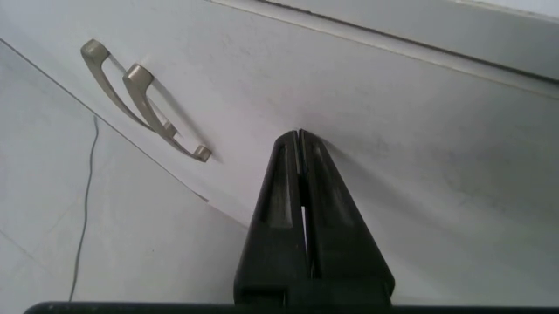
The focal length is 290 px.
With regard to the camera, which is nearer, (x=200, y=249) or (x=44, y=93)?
(x=200, y=249)

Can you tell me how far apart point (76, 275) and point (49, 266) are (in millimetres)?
115

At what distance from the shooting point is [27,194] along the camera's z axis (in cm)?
107.4

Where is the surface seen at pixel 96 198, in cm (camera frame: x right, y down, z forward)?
(-64.3, 15.2, 101.4)

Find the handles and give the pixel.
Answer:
[144, 96]

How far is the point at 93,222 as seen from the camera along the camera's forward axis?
0.974 meters

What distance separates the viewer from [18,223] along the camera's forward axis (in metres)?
1.031

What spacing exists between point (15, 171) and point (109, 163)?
420 millimetres

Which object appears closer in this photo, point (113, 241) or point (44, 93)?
point (113, 241)

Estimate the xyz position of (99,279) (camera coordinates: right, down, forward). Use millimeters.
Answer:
(-558, 390, 892)

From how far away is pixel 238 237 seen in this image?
2.855 feet

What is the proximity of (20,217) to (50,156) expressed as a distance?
0.246m

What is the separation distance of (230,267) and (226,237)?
0.086 meters

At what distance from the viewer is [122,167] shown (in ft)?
3.444

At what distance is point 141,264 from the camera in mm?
887

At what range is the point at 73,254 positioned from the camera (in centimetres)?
94.1

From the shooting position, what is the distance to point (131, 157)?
1.061m
